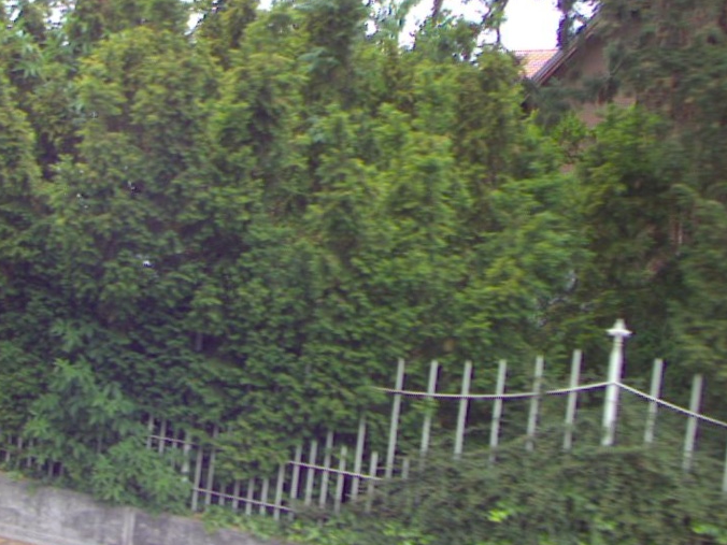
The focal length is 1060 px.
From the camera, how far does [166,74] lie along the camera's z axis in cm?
540

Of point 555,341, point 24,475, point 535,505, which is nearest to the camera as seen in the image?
point 535,505

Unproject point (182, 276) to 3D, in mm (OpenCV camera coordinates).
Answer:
(-983, 19, 5756)

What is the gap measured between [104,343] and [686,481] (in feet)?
10.3

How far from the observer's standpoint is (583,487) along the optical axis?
216 inches

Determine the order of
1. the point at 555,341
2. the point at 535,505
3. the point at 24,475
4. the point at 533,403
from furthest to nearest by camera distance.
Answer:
the point at 555,341
the point at 24,475
the point at 533,403
the point at 535,505

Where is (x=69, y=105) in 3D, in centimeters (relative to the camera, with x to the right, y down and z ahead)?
(-179, -100, 635)

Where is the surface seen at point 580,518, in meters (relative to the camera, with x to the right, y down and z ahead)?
(1.01, 1.16, 5.51)

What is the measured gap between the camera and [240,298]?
587cm

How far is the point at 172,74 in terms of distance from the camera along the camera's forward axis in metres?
5.38

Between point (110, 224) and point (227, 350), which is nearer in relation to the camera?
point (110, 224)

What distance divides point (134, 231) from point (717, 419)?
11.2 feet

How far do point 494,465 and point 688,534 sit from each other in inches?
35.7

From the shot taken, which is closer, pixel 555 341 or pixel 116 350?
pixel 116 350

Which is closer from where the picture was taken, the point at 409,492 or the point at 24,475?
the point at 409,492

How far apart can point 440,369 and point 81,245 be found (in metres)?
2.09

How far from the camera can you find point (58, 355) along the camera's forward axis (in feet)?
20.6

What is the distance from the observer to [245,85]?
5.61 meters

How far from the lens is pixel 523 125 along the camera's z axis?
8.17 m

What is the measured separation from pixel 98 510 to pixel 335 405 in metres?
1.58

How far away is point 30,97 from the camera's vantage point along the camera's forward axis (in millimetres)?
6351

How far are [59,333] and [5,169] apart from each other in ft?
3.24

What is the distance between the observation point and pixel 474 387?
5.90m
